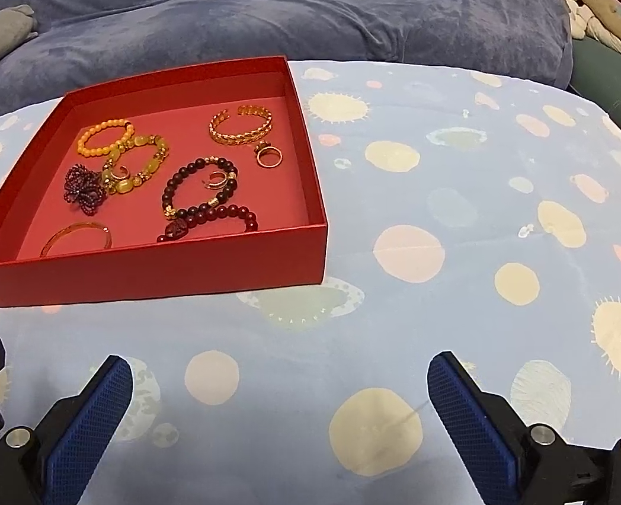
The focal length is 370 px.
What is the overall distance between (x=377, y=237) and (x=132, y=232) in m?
0.17

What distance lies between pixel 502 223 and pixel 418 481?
19.5 centimetres

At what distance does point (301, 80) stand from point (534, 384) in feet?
1.24

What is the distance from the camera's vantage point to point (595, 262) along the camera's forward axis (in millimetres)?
232

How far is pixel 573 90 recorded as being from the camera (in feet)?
2.73

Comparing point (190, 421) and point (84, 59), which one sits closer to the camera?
point (190, 421)

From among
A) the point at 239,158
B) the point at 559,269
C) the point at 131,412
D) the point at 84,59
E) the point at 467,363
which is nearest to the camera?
the point at 131,412

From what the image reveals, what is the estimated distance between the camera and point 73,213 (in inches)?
10.05

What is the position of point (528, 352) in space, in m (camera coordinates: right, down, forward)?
(0.133, 0.059, 0.188)

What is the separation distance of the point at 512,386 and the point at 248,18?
89.0 centimetres

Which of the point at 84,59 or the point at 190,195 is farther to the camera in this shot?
the point at 84,59

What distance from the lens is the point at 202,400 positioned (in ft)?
0.56

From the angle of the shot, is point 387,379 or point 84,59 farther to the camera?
point 84,59

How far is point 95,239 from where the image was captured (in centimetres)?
23.9

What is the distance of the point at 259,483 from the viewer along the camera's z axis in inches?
5.77

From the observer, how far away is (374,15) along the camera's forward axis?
776mm

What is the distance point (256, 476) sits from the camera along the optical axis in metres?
0.15

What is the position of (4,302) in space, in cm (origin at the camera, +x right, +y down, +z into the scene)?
(-21.4, 3.5, 19.0)

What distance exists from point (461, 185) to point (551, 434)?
0.812 feet

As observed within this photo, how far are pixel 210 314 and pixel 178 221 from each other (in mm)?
75

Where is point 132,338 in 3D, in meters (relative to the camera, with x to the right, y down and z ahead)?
(-0.103, 0.050, 0.192)

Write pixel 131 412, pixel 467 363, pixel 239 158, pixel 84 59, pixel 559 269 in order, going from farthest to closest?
pixel 84 59
pixel 239 158
pixel 559 269
pixel 467 363
pixel 131 412

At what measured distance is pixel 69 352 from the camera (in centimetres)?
18.2
